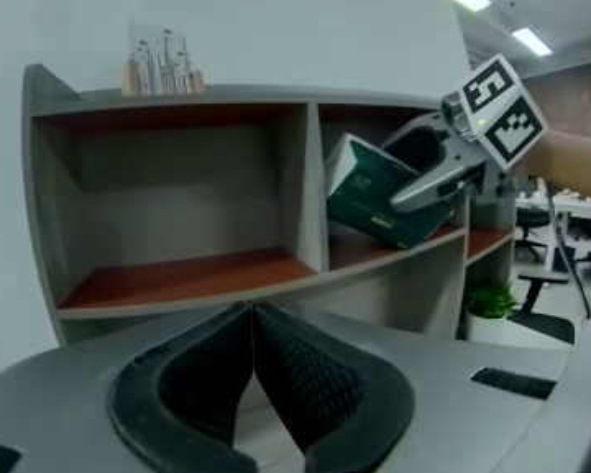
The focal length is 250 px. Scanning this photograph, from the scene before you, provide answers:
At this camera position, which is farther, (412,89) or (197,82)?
(412,89)

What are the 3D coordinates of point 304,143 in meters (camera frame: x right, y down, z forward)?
(0.014, -0.114, 0.295)

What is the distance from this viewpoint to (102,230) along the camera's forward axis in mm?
299

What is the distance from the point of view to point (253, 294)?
28.4cm

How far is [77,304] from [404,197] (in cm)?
38.2

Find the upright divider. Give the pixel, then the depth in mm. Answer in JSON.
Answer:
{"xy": [306, 181], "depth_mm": 311}

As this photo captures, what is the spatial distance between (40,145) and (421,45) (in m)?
0.772

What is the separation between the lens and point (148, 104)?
7.41 inches

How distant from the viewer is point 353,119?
0.398m

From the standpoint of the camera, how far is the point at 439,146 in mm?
292

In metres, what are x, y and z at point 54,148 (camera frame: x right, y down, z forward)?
(-0.274, -0.089, 0.189)

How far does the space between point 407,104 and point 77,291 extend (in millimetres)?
521

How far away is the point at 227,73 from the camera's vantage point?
1.061 ft

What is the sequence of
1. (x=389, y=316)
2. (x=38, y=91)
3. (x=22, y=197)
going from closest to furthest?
(x=38, y=91) < (x=22, y=197) < (x=389, y=316)

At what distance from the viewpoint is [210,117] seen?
0.273m

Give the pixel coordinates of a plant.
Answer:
(486, 303)

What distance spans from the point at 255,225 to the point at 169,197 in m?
0.143

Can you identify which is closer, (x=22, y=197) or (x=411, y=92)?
(x=22, y=197)

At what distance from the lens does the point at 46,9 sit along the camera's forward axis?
160mm
